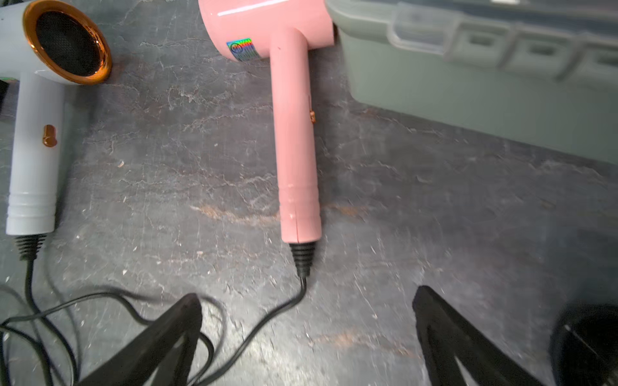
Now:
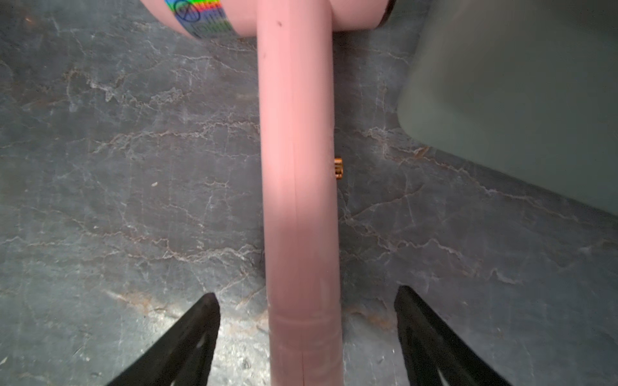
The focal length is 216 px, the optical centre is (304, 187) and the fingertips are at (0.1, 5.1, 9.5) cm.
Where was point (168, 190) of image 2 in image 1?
[223, 147]
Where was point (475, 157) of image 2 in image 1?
[397, 107]
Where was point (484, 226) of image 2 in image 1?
[408, 151]
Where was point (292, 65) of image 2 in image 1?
[286, 67]
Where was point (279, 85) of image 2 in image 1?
[280, 77]
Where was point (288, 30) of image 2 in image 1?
[284, 50]
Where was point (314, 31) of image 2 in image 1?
[297, 50]
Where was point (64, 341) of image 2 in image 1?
[167, 235]
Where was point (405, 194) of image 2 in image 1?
[359, 136]
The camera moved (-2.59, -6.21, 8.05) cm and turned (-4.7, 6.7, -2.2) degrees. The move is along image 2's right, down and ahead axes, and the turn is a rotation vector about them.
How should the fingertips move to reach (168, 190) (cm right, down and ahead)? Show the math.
Same point in image 1: (223, 147)
Lens distortion: small
Without the rotation = (223, 147) rotated by (4.7, -6.7, 2.2) degrees = (193, 122)
Disparity in y = 122 - 190 = -68 px
Pixels from centre = 122 - 187 = -65 px
Depth = (focal length × move down - pixels from centre × move ahead) / disparity = (216 × (-6.21) - (-65) × 8.05) / (-68) = (-1341.36 - (-523.25)) / (-68) = -818.11 / (-68) = 12.0 cm
Right of the camera = (x - centre x) × depth / focal length = (168 - 304) × 12.0 / 216 = -7.6 cm
Down from the camera = (y - centre y) × depth / focal length = (190 - 187) × 12.0 / 216 = 0.2 cm
Offset = (right, down, depth) - fingertips = (-7.6, 0.2, 12.0) - (0.1, 5.1, 9.5) = (-7.7, -4.9, 2.5) cm
Would closing now pinch that exact spot? no
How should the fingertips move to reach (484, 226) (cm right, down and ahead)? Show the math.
Same point in image 1: (408, 151)
Lens distortion: small
Without the rotation = (408, 151) rotated by (4.7, -6.7, 2.2) degrees = (381, 138)
Disparity in x = 381 - 484 = -103 px
Pixels from centre = 381 - 304 = 77 px
Depth = (focal length × move right - pixels from centre × move ahead) / disparity = (216 × (-2.59) - 77 × 8.05) / (-103) = (-559.44 - 619.85) / (-103) = -1179.29 / (-103) = 11.4 cm
Right of the camera = (x - centre x) × depth / focal length = (484 - 304) × 11.4 / 216 = 9.5 cm
Down from the camera = (y - centre y) × depth / focal length = (226 - 187) × 11.4 / 216 = 2.1 cm
Offset = (right, down, depth) - fingertips = (9.5, 2.1, 11.4) - (0.1, 5.1, 9.5) = (9.4, -3.0, 1.9) cm
Would closing now pinch that exact spot? no
